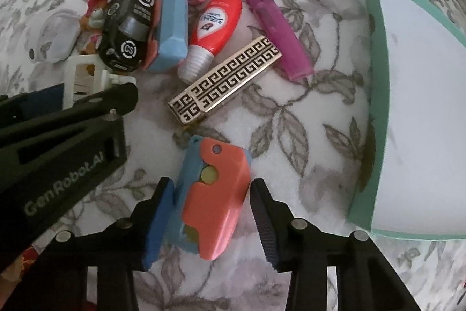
camera-to-purple lighter distance	13.8 centimetres
est. distance the blue block @ (172, 23) to the teal tray @ (377, 89)	14.8 centimetres
the patterned gold bar width (real)	2.1 centimetres
the teal tray depth estimate	11.9 centimetres
the patterned gold bar distance from lens	13.0 centimetres
